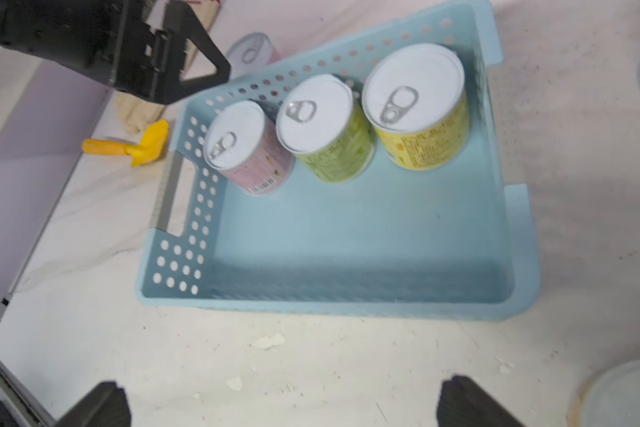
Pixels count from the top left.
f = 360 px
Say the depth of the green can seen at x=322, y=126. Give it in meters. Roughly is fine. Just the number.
0.31
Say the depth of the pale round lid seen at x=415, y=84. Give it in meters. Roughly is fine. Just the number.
0.28
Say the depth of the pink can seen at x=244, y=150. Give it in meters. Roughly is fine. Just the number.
0.35
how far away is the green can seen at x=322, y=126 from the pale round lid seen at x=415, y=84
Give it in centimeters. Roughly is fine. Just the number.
8
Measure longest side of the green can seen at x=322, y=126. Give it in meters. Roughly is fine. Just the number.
0.09
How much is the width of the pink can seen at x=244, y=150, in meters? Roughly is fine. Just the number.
0.07
